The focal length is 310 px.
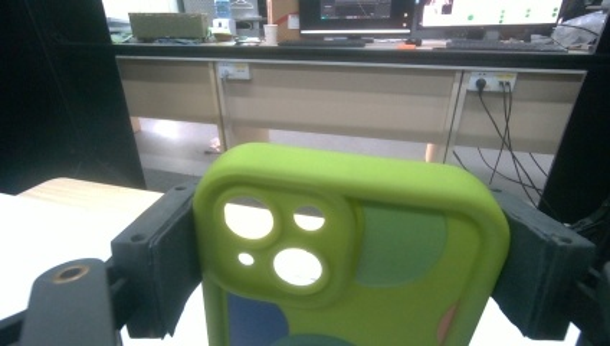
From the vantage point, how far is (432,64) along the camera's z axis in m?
1.000

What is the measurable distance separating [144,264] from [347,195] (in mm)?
46

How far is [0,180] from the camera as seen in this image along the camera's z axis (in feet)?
3.999

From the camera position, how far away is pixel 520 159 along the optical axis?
1543 mm

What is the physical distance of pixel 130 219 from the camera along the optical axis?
1.429ft

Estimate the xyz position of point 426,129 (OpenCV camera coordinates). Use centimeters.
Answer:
(58.4, -21.4, 150.3)

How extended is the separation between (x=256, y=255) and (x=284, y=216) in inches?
0.56

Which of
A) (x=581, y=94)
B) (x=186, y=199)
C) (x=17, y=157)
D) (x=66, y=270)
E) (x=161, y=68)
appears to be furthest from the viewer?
(x=161, y=68)

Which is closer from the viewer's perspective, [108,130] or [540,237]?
[540,237]

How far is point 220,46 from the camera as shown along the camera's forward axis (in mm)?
1081

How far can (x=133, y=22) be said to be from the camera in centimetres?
162.5

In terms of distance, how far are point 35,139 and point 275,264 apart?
162.9 cm

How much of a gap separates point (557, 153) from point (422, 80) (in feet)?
1.930

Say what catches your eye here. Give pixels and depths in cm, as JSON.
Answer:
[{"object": "case", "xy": [402, 238], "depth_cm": 7.6}]

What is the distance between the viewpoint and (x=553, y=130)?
1.339 m

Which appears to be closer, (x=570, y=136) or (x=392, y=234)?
(x=392, y=234)

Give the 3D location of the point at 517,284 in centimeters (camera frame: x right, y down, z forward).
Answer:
(5.1, 2.7, 7.5)

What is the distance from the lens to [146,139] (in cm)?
252.6
